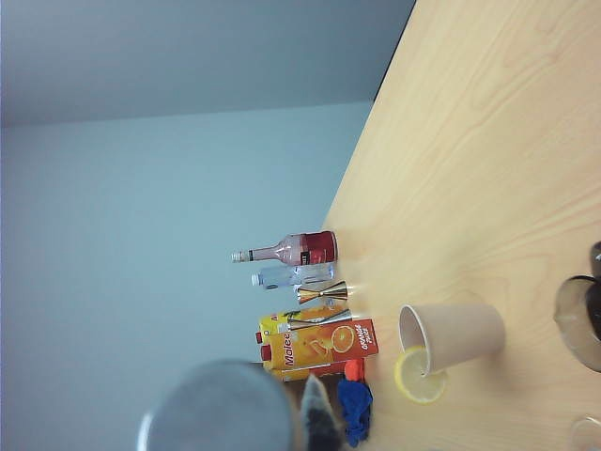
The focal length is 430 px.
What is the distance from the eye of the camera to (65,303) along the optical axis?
202.3 centimetres

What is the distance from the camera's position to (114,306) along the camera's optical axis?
2043mm

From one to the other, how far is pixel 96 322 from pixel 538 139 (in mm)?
2082

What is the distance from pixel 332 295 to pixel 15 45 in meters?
1.850

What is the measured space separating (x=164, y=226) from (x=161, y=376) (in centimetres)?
73.9

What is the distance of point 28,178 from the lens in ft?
7.389

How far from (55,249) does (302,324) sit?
1583 millimetres

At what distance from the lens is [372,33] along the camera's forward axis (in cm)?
227.8

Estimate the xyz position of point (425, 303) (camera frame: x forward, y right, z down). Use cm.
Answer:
(64.3, 18.0, 11.8)

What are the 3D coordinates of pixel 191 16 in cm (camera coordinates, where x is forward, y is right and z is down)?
(195.4, -52.2, -94.5)

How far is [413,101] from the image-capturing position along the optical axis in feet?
1.988

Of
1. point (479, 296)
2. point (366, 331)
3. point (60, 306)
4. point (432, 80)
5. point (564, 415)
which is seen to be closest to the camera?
point (564, 415)

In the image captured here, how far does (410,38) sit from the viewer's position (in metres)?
0.589

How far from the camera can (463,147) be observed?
0.493 m

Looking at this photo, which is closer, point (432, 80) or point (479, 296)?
point (479, 296)

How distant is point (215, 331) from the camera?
81.18 inches

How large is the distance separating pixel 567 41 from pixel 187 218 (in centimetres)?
211.7

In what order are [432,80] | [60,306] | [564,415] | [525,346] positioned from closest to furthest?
1. [564,415]
2. [525,346]
3. [432,80]
4. [60,306]

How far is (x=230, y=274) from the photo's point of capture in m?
2.185

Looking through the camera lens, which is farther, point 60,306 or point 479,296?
point 60,306

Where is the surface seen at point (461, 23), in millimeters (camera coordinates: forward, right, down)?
(468, 170, -219)

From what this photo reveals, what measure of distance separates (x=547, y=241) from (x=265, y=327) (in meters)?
0.896

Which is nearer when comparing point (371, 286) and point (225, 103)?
point (371, 286)
